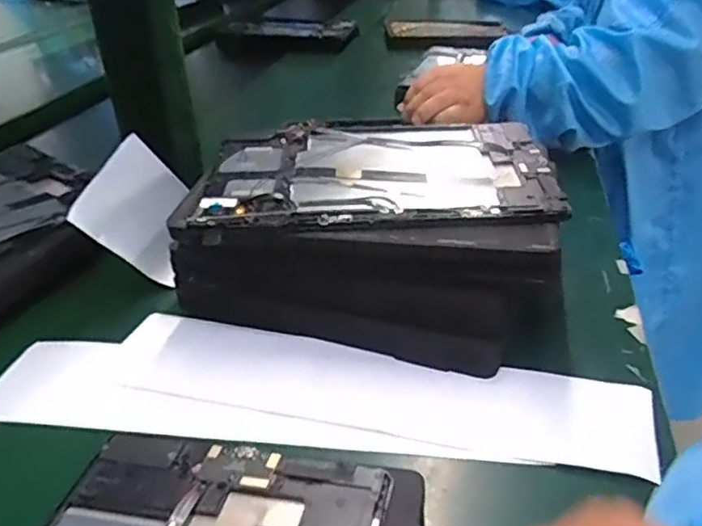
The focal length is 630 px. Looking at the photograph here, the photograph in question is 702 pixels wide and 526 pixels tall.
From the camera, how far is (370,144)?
486 mm

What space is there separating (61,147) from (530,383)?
1.608ft

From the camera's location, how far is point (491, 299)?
0.399 meters

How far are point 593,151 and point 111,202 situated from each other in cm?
53.2

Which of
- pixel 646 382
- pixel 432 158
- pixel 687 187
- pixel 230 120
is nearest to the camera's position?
pixel 646 382

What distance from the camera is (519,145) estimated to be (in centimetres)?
46.8

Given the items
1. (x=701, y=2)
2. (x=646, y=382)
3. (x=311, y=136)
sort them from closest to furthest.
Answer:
(x=646, y=382) < (x=311, y=136) < (x=701, y=2)

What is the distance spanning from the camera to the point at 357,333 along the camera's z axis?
16.85 inches

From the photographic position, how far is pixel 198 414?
39.4 centimetres

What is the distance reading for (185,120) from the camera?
0.490 metres

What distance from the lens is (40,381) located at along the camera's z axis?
1.381ft

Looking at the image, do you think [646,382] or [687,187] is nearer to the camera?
[646,382]

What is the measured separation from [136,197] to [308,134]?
5.26 inches

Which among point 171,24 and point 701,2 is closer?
point 171,24

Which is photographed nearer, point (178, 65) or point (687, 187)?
point (178, 65)

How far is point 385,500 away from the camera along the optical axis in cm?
29.8

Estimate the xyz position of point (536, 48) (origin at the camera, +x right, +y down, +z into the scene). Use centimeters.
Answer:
(20.4, -23.6, 67.0)

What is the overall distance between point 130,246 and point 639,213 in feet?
2.069

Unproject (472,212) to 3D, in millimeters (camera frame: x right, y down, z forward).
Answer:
(77, -32, 390)

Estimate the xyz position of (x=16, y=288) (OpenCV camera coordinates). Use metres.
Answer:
(-0.238, 0.018, 0.483)

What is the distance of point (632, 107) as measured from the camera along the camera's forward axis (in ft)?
2.136

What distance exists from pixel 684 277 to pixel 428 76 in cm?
45.7

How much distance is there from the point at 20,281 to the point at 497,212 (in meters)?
0.347
